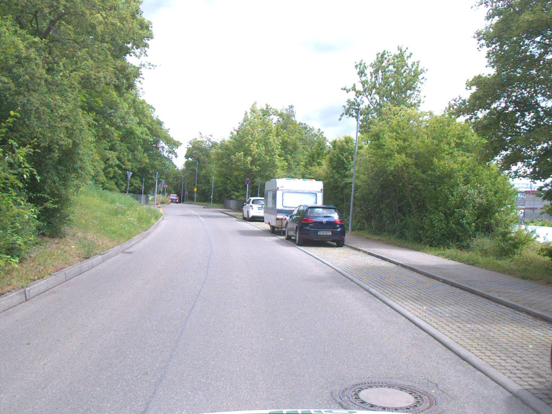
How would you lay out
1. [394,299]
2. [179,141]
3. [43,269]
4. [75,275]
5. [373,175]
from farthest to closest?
[179,141], [373,175], [75,275], [43,269], [394,299]

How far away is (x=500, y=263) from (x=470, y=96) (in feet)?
15.7

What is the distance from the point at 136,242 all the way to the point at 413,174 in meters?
11.0

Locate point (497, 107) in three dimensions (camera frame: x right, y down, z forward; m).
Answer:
(4.80, -2.06, 11.98)

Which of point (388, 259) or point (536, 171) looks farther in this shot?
point (388, 259)

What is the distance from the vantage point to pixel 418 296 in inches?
378

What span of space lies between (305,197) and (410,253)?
821 centimetres

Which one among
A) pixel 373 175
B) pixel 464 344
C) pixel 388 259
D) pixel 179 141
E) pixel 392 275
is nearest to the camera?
pixel 464 344

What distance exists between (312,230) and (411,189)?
445cm

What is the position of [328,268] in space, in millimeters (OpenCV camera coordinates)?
(1279, 1418, 13538)

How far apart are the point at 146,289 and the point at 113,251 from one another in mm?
5301

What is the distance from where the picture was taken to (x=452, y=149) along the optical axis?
19.2 meters

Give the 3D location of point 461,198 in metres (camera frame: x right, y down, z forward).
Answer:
(6.21, -0.27, 18.61)

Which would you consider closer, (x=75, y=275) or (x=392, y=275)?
(x=75, y=275)

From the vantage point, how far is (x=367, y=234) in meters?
26.1

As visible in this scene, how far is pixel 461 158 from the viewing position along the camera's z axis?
1921 cm

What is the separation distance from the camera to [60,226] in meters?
13.9

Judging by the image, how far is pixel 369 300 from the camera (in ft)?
29.9

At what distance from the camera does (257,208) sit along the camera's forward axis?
38.3 m

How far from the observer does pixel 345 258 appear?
51.7 feet

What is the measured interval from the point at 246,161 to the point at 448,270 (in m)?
31.0

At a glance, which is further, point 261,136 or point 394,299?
point 261,136

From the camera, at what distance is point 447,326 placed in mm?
7147
